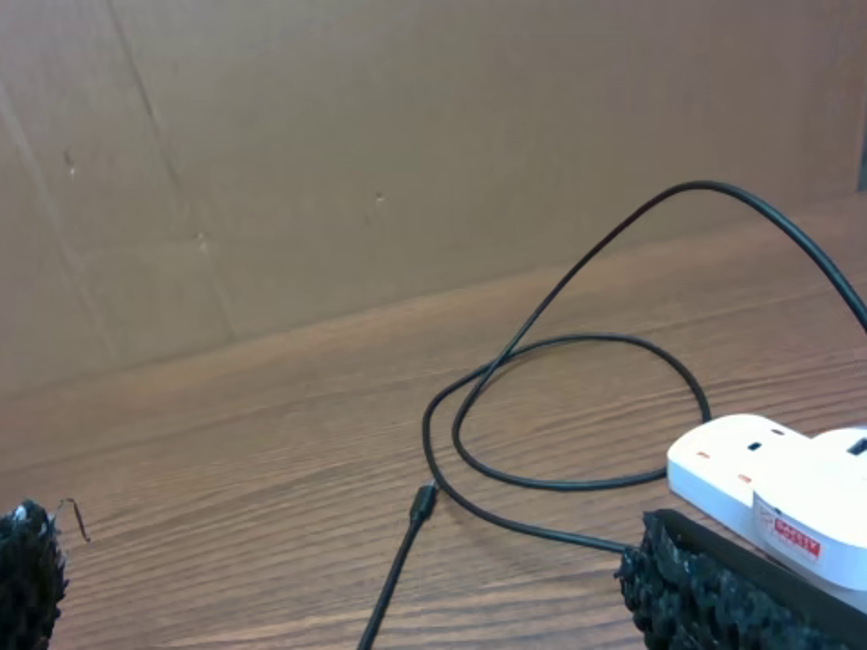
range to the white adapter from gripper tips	8.9 in
